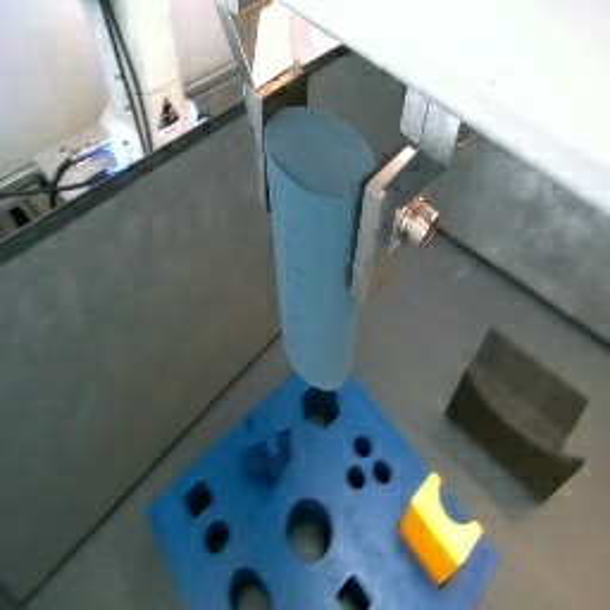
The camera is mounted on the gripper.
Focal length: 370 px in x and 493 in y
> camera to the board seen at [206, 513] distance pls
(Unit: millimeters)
The distance from the camera to the board seen at [206, 513] is 341 mm.
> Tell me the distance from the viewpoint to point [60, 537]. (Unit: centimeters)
The camera sees point [60, 537] at a depth of 36.0 cm.
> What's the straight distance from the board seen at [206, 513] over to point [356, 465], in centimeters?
Measured in 3D, the distance from the board seen at [206, 513] to point [356, 465] is 14.6 cm.
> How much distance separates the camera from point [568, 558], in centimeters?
Along the camera's viewing axis, point [568, 558] is 37.2 cm out.
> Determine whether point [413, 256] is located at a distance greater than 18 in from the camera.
Yes.
